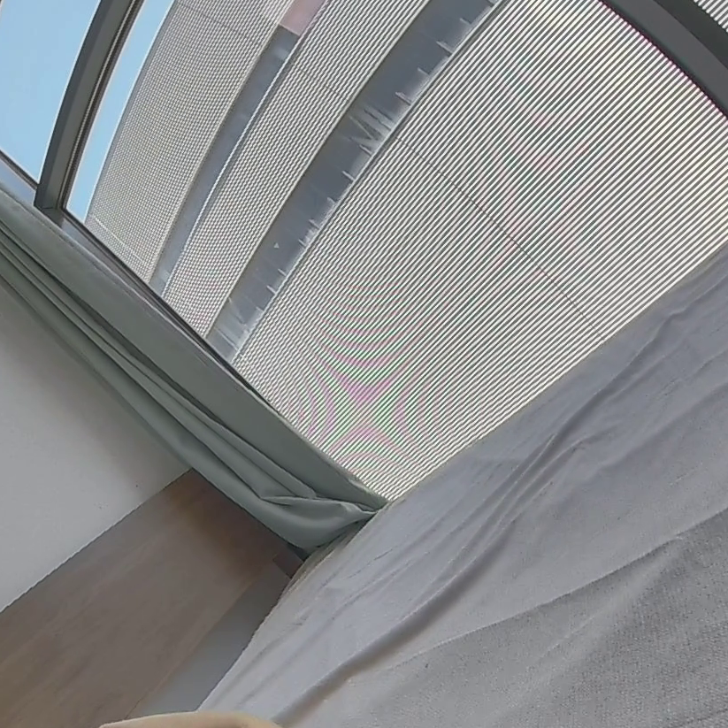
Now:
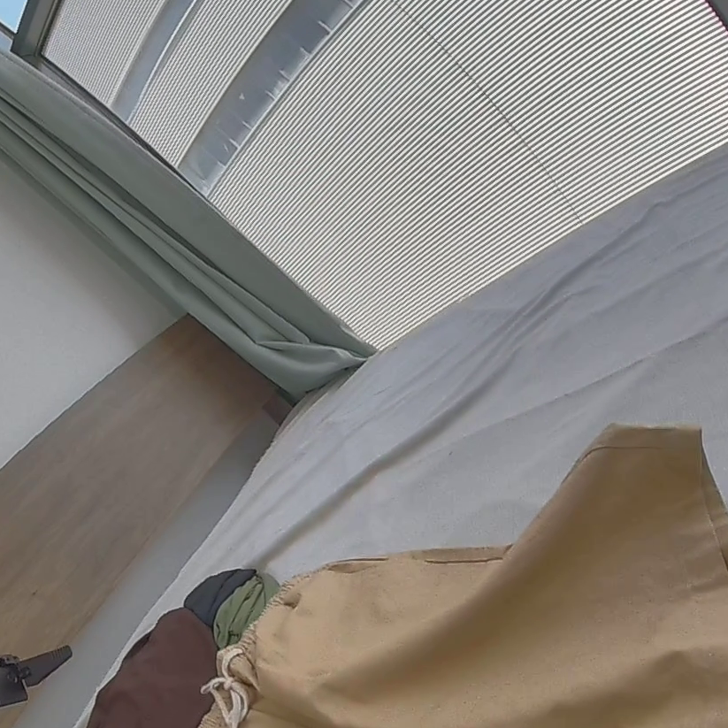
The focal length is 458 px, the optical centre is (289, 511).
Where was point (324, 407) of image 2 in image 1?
[327, 568]
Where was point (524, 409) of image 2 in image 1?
[516, 609]
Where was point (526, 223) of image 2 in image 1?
[535, 356]
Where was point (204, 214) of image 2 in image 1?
[210, 371]
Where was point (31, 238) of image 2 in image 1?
[45, 388]
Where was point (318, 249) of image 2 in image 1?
[323, 400]
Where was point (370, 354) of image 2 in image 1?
[379, 507]
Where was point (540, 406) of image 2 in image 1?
[536, 608]
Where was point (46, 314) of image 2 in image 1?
[52, 465]
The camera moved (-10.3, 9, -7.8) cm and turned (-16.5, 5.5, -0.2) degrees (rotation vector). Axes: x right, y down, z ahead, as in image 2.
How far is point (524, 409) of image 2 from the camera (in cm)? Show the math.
Match in image 1: (516, 609)
Lens distortion: too large to triangulate
Estimated depth ≈ 47.7 cm
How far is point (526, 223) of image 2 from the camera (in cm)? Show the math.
Match in image 1: (535, 356)
Lens distortion: too large to triangulate
Estimated depth ≈ 94.0 cm
